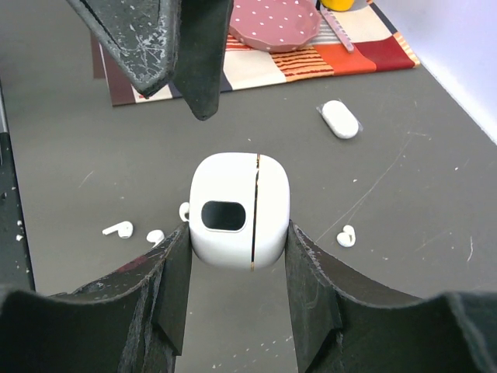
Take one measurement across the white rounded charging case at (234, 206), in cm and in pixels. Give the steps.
Actual size: about 5.1 cm
Endpoints: (231, 268), (238, 153)
Size in pixels = sqrt((238 - 231)^2 + (268 - 153)^2) = 115 px
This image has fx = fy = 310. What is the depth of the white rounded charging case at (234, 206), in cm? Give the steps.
Distance from the camera = focal length * actual size / size in pixels = 310 * 5.1 / 115 = 13.7 cm
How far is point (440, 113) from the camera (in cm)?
53.7
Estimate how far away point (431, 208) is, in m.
0.431
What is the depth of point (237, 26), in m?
0.532
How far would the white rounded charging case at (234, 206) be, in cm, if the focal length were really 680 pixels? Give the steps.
Distance from the camera = focal length * actual size / size in pixels = 680 * 5.1 / 115 = 30.2 cm
